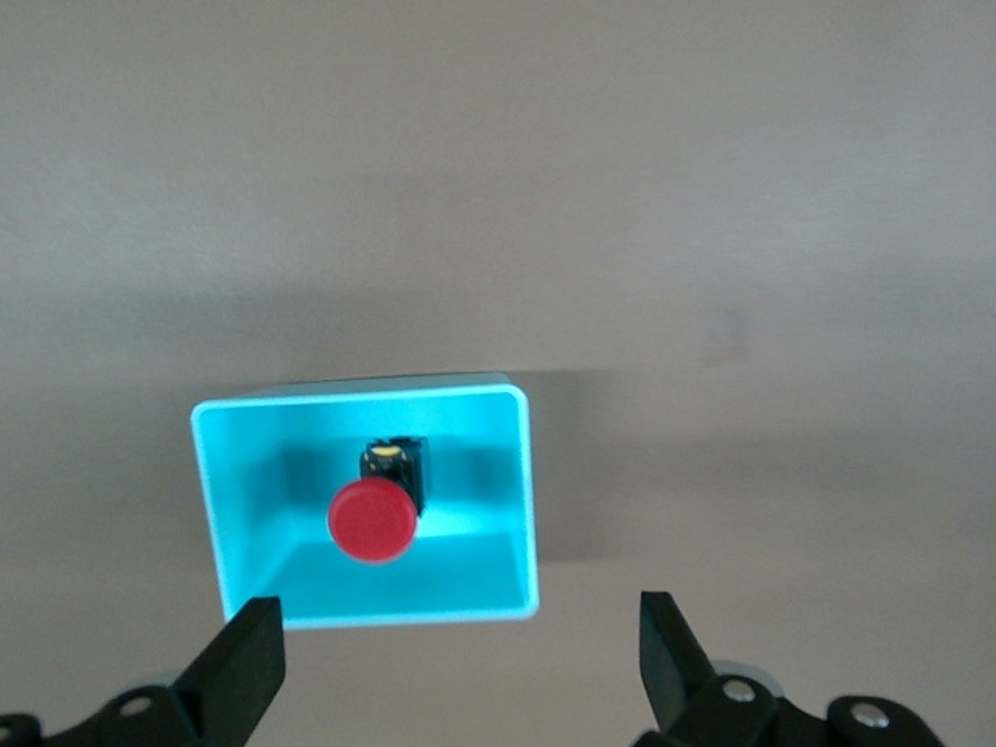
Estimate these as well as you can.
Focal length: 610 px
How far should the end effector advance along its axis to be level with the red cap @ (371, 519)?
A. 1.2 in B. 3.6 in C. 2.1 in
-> B
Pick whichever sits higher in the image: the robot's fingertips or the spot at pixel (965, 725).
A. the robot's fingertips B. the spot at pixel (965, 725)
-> A
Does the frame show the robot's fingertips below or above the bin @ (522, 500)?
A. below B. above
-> A
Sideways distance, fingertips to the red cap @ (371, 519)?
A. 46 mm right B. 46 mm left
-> B
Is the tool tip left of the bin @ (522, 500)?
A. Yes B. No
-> A
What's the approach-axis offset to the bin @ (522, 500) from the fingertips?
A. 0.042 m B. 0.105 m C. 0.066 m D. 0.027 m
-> B
